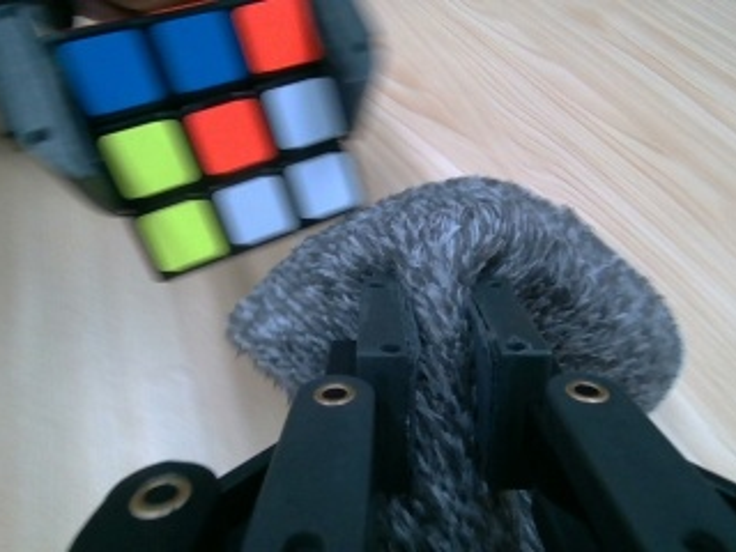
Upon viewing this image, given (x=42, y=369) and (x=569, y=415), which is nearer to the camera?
(x=569, y=415)

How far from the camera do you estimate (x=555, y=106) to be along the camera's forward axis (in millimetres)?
302

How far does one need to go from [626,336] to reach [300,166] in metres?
0.09

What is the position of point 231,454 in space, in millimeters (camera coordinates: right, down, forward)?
(-48, 63, 178)

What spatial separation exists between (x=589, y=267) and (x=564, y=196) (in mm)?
174

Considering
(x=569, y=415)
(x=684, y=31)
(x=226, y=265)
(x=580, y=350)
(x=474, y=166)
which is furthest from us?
(x=684, y=31)

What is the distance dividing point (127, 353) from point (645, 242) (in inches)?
9.32

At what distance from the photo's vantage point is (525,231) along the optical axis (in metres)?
0.09

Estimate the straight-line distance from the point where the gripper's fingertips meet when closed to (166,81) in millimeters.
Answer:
79

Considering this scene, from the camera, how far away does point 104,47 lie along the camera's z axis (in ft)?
0.36

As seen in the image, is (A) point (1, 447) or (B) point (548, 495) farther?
(A) point (1, 447)

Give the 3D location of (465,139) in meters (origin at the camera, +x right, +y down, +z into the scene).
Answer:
(0.056, -0.078, 0.283)

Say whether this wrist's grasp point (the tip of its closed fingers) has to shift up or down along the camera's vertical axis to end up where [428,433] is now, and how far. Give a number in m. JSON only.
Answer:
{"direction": "down", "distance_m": 0.017}

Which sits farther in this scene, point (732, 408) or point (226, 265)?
point (226, 265)

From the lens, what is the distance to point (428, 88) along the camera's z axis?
12.38 inches

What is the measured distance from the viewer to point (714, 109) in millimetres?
299

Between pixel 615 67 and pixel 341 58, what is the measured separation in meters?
0.29

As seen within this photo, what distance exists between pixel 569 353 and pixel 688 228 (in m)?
0.18

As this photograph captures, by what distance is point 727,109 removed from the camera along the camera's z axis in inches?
11.78

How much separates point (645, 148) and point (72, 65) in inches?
11.03

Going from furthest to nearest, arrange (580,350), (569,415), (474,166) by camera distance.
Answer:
(474,166), (580,350), (569,415)

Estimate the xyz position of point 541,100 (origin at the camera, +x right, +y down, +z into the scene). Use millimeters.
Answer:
(109, -110, 306)

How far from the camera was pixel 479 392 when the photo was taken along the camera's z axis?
7.9cm

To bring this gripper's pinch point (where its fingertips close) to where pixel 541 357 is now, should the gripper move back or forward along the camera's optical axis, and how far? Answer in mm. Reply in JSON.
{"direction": "back", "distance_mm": 42}

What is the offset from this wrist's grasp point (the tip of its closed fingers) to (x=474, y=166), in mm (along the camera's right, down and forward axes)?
(45, -68, 158)

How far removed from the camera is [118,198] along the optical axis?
114mm

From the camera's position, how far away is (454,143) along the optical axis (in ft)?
0.92
